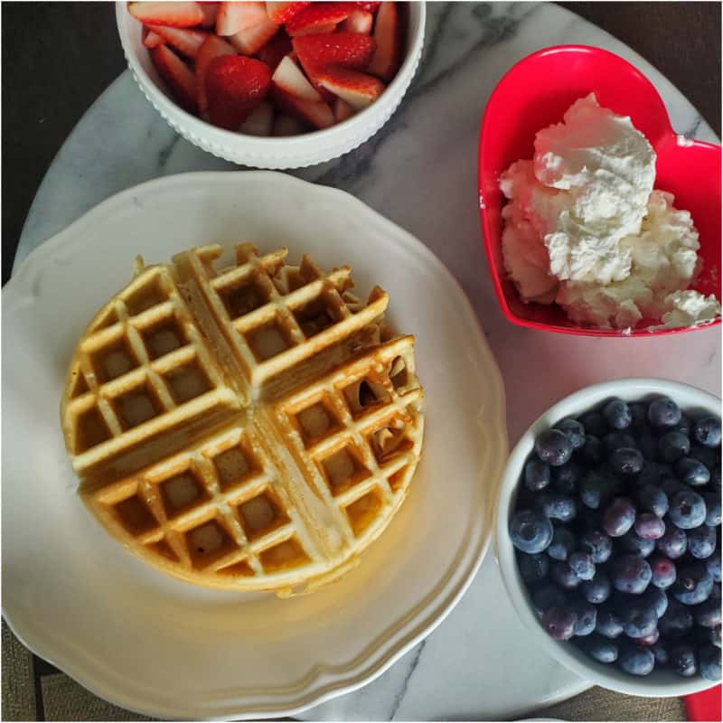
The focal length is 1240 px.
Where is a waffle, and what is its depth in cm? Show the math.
Position in the image: (242, 419)
Opposite edges: (69, 370), (413, 468)
Apparent span = sqrt((413 - 69)**2 + (468 - 370)**2) = 358 px
Physical span ~ 15.8 cm
Depth = focal length * physical span / apparent span = 1240 * 15.8 / 358 = 54.7 cm
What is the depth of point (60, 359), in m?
0.576
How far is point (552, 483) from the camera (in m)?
0.543
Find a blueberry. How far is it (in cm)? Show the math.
Position in the image: (692, 584)
Opposite edges: (682, 603), (703, 565)
Apparent span = sqrt((703 - 682)**2 + (603 - 565)**2) = 43 px
Physical span ~ 1.8 cm
Depth = focal length * physical span / apparent span = 1240 * 1.8 / 43 = 51.9 cm
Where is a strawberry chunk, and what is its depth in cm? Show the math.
Position in the image: (334, 50)
Opposite edges: (295, 51), (375, 49)
Apparent span = sqrt((375 - 295)**2 + (51 - 49)**2) = 80 px
Physical span ~ 3.6 cm
Depth = focal length * physical span / apparent span = 1240 * 3.6 / 80 = 55.8 cm
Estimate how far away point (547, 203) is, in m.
0.571
